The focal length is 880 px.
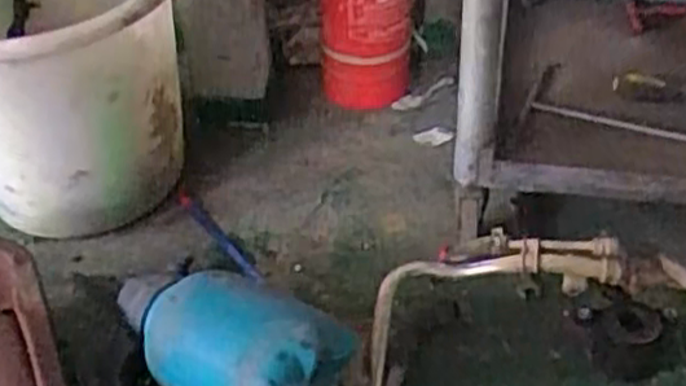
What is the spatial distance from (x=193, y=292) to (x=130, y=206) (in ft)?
0.80

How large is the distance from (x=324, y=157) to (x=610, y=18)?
1.436ft

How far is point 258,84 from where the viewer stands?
1139 millimetres

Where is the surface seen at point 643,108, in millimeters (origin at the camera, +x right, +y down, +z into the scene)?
(346, -97, 992)

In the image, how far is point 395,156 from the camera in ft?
3.78

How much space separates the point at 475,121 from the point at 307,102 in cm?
31.7

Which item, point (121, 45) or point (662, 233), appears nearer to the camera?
point (121, 45)

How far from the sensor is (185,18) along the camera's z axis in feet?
3.38

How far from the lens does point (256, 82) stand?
3.722 ft

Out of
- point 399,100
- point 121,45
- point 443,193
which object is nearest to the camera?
point 121,45

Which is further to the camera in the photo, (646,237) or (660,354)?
(646,237)

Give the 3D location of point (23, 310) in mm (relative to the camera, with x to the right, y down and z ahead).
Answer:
(-330, 121, 927)

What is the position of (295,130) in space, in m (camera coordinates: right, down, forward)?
(-0.062, -0.083, 1.158)

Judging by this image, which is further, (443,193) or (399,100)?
(399,100)

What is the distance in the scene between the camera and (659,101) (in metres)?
0.99

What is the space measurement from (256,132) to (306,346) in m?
0.49

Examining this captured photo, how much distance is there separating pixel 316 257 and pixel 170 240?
17.6cm

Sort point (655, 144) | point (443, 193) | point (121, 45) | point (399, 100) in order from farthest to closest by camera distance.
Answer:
point (399, 100)
point (443, 193)
point (655, 144)
point (121, 45)

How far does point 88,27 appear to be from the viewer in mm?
800

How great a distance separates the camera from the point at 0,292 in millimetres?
913

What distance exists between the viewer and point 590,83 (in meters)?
1.13

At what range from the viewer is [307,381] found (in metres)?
0.76

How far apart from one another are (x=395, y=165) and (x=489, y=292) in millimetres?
249
